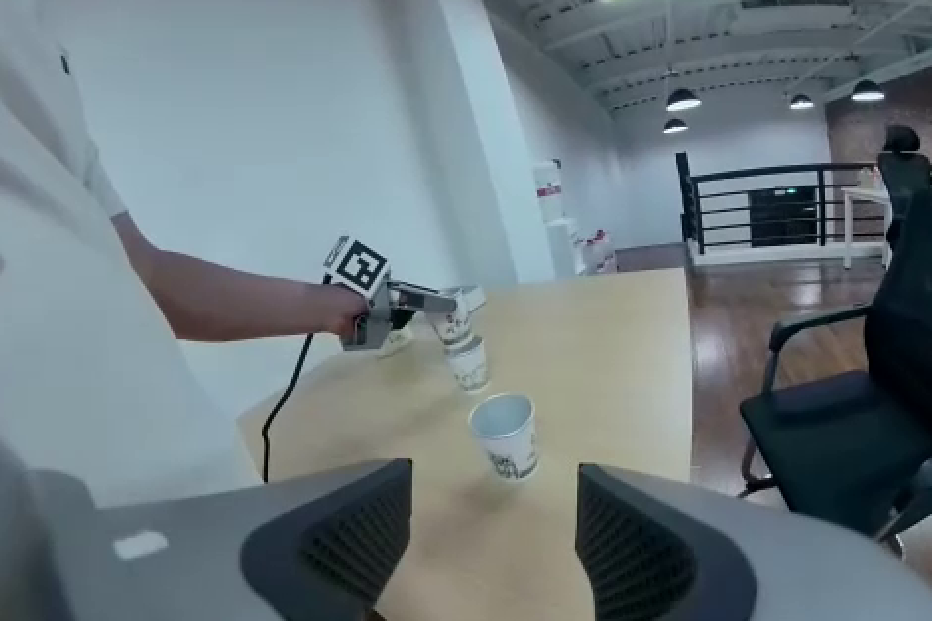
Q1. Please tell me the depth of the cup at (502, 423) as seen from the camera. Answer in a sentence.
A1. The cup at (502, 423) has a depth from the camera of 35 cm.

Q2. Width of the cup at (502, 423) please. Answer in a sentence.
A2. The width of the cup at (502, 423) is 6 cm.

Q3. Along whichever side is longest, how long is the cup at (502, 423)? Answer in a sentence.
A3. In the real world, the longest dimension of the cup at (502, 423) is about 10 cm.

